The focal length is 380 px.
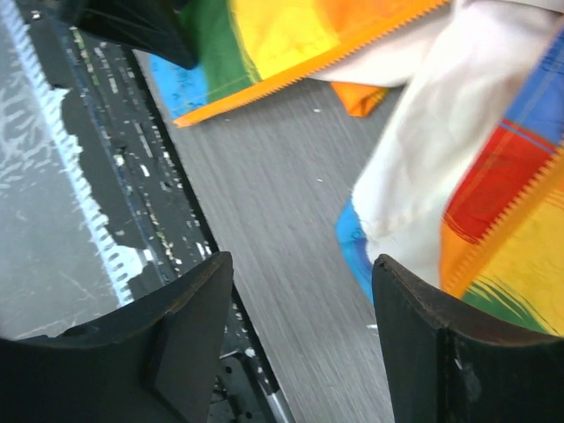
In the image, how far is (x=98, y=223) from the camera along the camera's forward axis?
389 millimetres

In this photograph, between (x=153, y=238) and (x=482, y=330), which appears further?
(x=153, y=238)

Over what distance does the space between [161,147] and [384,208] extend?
20.8 centimetres

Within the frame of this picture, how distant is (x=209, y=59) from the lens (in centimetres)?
27.3

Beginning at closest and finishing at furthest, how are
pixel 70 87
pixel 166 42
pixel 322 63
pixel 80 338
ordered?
pixel 80 338 → pixel 322 63 → pixel 166 42 → pixel 70 87

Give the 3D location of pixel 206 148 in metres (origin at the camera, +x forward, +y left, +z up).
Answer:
(0.323, 0.062, 0.052)

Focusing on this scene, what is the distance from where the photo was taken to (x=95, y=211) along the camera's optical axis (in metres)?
0.389

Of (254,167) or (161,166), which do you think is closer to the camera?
(254,167)

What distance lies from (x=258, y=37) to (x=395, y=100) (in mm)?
97

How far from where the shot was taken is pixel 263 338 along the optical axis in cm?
31.2

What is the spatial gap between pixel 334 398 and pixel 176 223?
7.75 inches

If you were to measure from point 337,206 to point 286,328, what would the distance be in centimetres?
10.6

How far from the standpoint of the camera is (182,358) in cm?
9.3

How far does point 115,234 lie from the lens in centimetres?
37.8

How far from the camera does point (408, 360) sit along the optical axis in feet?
0.310

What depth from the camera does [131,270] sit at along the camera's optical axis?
372 mm

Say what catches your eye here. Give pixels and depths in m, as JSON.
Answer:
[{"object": "zipper teeth", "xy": [546, 177], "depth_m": 0.162}]

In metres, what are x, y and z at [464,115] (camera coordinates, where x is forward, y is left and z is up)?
(0.199, -0.099, 0.052)
